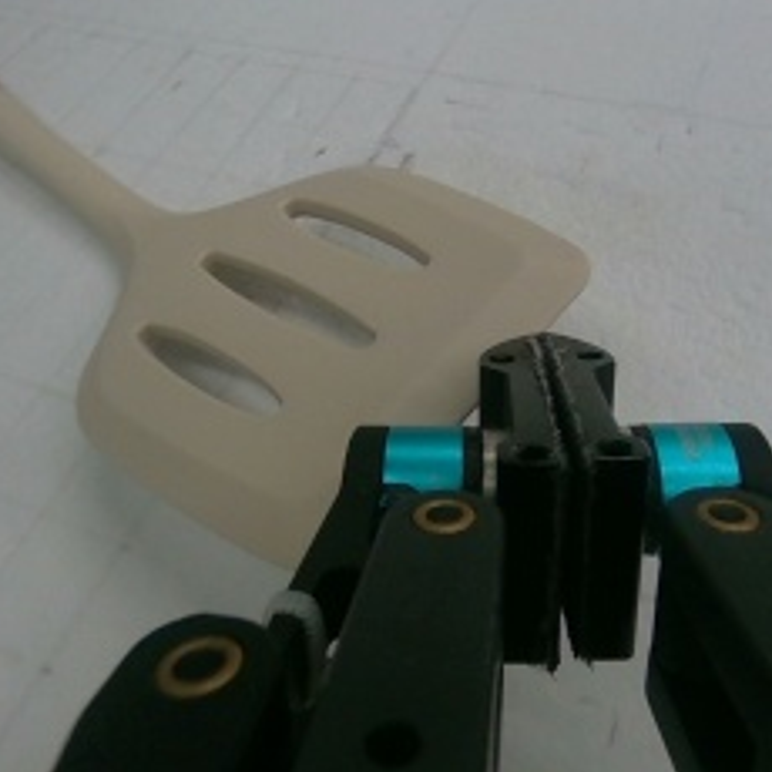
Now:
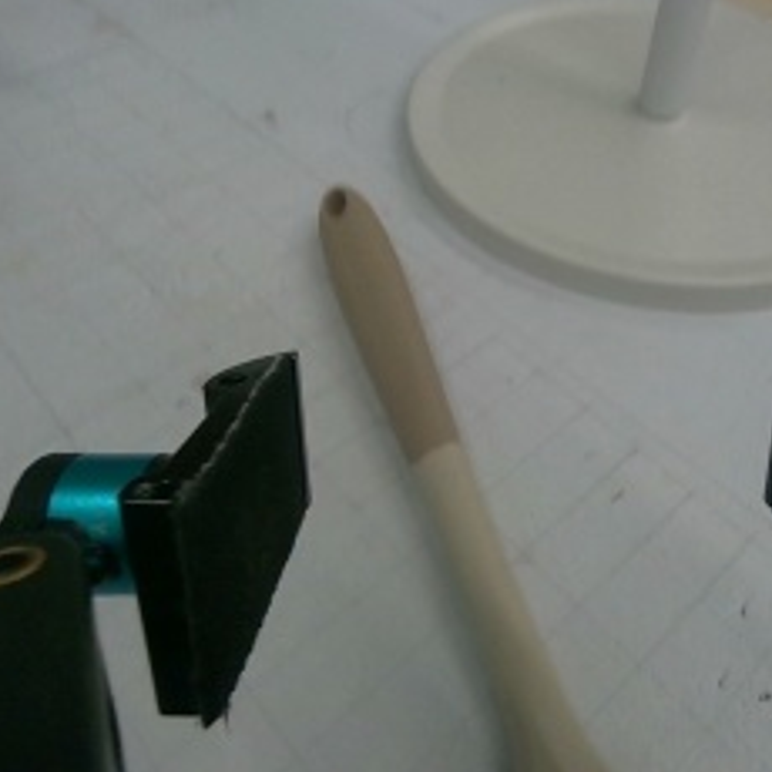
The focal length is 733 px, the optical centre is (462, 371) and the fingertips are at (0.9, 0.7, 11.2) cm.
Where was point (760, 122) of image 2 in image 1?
out of view
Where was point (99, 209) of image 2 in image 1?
out of view
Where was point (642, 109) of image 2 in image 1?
out of view
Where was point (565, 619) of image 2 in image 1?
[145, 172]
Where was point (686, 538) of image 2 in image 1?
[242, 87]
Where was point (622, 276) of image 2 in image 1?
out of view
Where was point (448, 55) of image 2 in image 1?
out of view
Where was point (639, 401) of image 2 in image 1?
[188, 20]
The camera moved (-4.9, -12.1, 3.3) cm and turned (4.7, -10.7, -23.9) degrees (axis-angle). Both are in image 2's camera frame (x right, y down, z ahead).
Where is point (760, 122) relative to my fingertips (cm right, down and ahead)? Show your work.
Match in image 1: out of view, so can't triangulate
Estimated depth ≈ 29.8 cm
Right of the camera = (x - centre x) * depth / focal length = (760 - 462) * 29.8 / 733 = 12.1 cm
Down from the camera = (y - centre y) * depth / focal length = (122 - 371) * 29.8 / 733 = -10.1 cm
From the fingertips = (right, down, depth) - fingertips = (12.1, -10.1, 29.8) - (0.9, 0.7, 11.2) = (11.2, -10.8, 18.6) cm
If I closed now, would that point be between the fingertips? no
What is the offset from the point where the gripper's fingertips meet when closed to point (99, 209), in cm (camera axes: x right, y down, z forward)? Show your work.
Match in image 1: out of view, so can't triangulate
Estimated depth ≈ 27.5 cm
Right of the camera = (x - centre x) * depth / focal length = (99 - 462) * 27.5 / 733 = -13.6 cm
Down from the camera = (y - centre y) * depth / focal length = (209 - 371) * 27.5 / 733 = -6.1 cm
From the fingertips = (right, down, depth) - fingertips = (-13.6, -6.1, 27.5) - (0.9, 0.7, 11.2) = (-14.5, -6.8, 16.3) cm
If I closed now, would that point be between the fingertips? no
